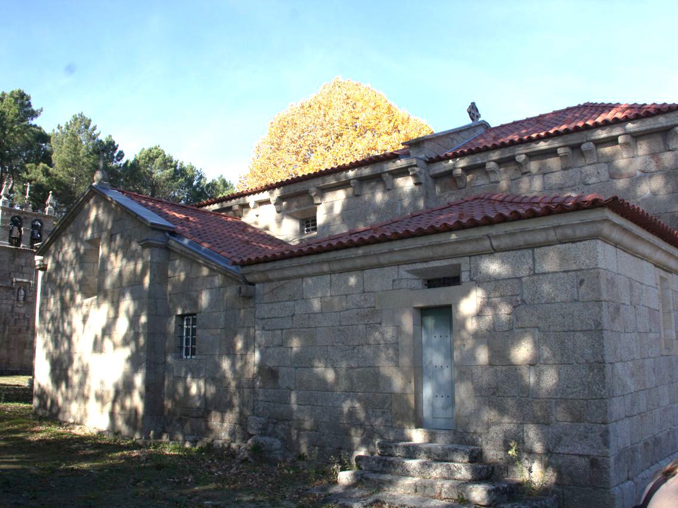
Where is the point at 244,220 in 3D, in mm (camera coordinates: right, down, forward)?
(-2544, -903, 16067)

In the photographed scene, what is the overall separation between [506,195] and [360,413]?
393cm

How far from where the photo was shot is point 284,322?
9.66 m

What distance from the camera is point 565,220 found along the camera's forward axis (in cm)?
667

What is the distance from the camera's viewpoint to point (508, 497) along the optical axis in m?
6.43

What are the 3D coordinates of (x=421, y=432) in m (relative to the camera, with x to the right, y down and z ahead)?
(1.09, 2.35, 7.80)

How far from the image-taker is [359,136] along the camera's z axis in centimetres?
2824

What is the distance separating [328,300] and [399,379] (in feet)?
5.59

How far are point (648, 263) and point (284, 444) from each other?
19.7 feet

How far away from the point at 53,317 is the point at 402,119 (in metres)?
18.6

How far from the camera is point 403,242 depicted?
26.6 feet

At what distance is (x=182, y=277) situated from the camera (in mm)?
11758

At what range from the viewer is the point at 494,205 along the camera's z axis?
8.69 metres

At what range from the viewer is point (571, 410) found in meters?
6.53

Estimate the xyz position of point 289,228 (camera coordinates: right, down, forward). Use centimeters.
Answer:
(-126, -65, 1514)

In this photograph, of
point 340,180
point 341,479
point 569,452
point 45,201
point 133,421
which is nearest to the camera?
point 569,452

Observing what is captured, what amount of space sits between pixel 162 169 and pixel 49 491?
114 feet

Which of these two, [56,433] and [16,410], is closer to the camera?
[56,433]

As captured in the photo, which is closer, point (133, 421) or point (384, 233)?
point (384, 233)

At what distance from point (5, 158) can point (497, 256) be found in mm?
38196

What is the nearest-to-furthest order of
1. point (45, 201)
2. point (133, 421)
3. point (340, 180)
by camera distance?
point (133, 421) < point (340, 180) < point (45, 201)

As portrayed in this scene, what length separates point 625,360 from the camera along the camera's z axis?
22.7 feet

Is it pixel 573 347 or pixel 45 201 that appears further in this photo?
pixel 45 201
